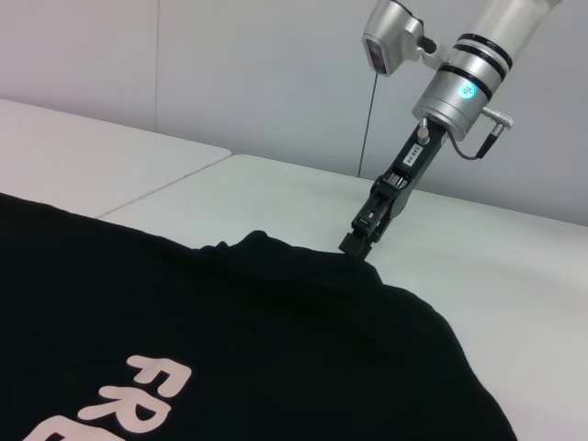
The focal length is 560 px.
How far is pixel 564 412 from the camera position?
387 mm

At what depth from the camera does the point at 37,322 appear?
0.401m

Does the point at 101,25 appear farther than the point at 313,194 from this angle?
Yes

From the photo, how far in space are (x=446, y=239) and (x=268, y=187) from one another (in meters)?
0.237

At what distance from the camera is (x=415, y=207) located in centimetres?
74.8

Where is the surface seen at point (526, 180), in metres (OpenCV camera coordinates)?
(0.332, -0.060, 0.782)

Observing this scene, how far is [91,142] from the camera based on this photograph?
2.683 feet

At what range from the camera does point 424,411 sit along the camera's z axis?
1.188 ft

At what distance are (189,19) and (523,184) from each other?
542 mm

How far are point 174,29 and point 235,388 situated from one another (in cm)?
65.7

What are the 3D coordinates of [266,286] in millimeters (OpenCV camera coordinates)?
(-17, 53, 472)

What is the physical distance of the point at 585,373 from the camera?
434 mm

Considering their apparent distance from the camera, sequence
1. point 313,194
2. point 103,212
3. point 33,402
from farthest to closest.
point 313,194 > point 103,212 > point 33,402

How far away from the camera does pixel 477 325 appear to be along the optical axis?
0.481 m

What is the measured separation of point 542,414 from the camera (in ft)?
1.252

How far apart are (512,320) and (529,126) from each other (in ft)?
1.183

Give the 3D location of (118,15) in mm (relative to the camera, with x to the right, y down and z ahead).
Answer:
(-262, -326, 881)

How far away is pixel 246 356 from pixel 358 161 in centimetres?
50.6

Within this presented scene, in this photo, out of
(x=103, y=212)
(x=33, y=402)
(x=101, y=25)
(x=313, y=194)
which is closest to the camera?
(x=33, y=402)

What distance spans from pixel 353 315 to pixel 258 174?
385 millimetres

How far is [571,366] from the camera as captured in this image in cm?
44.1

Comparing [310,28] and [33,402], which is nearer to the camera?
[33,402]
